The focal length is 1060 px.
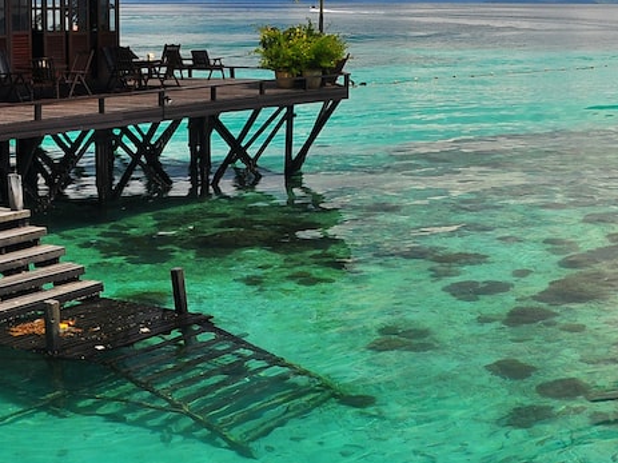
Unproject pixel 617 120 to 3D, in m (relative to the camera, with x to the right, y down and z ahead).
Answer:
(12.84, -4.56, 42.79)

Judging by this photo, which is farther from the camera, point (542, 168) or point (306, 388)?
point (542, 168)

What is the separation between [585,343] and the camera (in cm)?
1510

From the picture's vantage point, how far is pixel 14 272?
51.0 feet

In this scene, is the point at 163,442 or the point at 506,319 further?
the point at 506,319

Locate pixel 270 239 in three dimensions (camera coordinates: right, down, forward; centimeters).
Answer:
(-75, 14, 2192)

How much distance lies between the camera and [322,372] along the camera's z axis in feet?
47.0

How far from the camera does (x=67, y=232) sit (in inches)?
881

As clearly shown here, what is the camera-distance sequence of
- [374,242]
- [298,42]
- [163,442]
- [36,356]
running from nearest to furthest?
[163,442] → [36,356] → [374,242] → [298,42]

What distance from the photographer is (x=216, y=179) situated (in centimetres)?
2671

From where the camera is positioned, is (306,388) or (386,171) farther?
(386,171)

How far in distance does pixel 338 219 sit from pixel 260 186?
4713 millimetres

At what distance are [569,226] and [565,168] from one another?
26.4 feet

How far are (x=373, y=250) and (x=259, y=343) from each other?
19.5 feet

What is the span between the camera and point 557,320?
16.2 meters

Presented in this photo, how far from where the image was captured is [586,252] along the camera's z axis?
2028 centimetres

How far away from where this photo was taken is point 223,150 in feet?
119

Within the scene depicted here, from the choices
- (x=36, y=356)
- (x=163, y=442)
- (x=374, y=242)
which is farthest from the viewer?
(x=374, y=242)

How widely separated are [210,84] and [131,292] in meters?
9.14

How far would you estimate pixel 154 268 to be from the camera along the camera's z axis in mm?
19510

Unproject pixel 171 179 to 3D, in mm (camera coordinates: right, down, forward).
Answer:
(-3582, -1416, 28730)

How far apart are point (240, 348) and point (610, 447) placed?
5.23m

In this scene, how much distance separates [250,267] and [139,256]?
2228 millimetres
